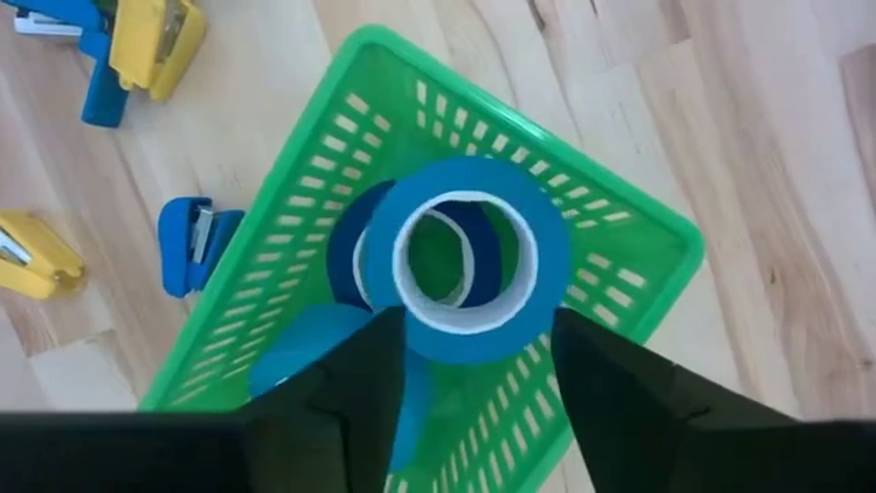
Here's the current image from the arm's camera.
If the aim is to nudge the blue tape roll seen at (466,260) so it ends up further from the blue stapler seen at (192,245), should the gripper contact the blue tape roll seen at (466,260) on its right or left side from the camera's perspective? left
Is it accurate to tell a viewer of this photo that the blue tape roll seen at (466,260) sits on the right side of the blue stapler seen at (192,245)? yes
